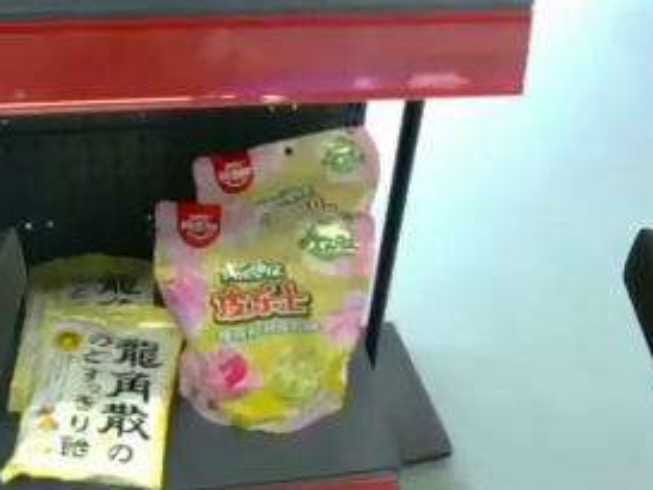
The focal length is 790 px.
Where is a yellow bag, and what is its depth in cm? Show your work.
Pixel: (101, 395)
Edges: (34, 388), (172, 407)
Size in pixels = sqrt((172 - 34)^2 + (407 - 388)^2) = 139 px
Real size ≈ 12.2 cm
Distance = focal length * real size / size in pixels = 790 * 12.2 / 139 = 69.3 cm
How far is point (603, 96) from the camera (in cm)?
212.3
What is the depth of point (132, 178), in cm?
80.9
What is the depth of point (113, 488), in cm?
65.8
